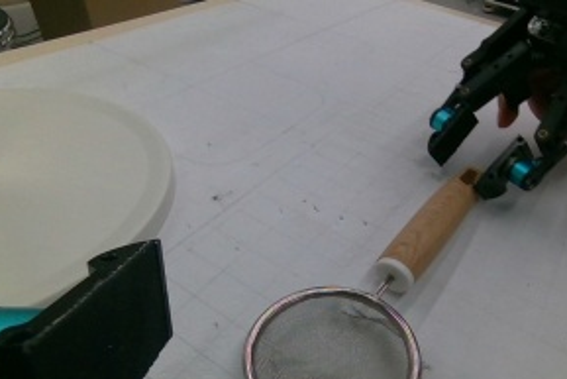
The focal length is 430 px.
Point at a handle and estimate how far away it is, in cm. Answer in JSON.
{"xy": [411, 250], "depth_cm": 21.6}
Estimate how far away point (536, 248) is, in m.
0.254
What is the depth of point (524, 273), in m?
0.238
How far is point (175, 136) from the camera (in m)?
0.296
